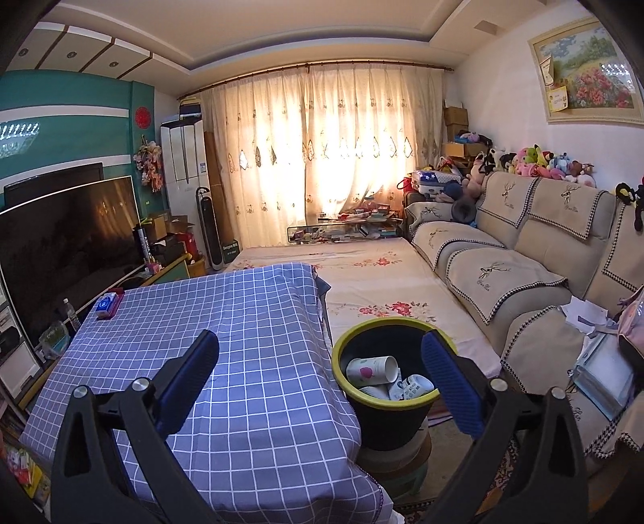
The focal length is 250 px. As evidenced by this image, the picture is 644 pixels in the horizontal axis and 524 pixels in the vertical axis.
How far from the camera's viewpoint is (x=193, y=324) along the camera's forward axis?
0.464 meters

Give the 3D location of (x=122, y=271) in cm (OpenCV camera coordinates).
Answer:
(-167.5, 6.1, 160.9)

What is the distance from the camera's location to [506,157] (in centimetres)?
156.7

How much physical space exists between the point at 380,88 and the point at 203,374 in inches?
124.22

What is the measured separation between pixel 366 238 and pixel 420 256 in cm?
72.1

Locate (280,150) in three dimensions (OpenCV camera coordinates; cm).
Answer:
(-46.9, -133.3, 269.4)

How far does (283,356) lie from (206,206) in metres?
2.403

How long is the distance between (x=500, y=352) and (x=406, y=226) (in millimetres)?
1855

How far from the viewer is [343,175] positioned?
2.786m

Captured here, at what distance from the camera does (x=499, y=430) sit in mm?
44

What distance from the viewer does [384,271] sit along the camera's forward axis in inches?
73.55

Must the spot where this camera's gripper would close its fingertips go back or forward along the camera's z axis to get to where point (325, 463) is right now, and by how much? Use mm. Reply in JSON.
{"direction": "forward", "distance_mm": 72}

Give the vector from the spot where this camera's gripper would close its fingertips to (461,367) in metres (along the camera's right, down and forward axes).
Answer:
(0.054, 0.003, -0.050)

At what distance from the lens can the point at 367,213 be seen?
274.1 cm

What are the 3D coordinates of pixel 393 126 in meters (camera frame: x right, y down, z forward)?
(0.869, -1.616, 2.504)

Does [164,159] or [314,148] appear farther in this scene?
[314,148]

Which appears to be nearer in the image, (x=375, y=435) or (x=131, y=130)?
(x=375, y=435)

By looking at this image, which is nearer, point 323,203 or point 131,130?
point 131,130

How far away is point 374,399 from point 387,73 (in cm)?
318.1

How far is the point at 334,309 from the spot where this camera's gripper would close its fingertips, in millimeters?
1335

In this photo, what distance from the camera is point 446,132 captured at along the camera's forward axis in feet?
8.039

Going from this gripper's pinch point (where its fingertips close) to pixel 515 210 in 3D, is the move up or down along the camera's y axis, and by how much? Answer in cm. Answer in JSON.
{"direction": "up", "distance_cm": 43.1}

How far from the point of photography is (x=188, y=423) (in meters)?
0.243

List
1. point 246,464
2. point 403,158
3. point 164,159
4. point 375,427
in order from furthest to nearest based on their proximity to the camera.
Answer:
point 403,158 > point 164,159 > point 375,427 > point 246,464

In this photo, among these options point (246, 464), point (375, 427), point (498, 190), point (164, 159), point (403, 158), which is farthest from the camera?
point (403, 158)

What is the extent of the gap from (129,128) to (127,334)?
8.284 ft

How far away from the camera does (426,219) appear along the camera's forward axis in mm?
2038
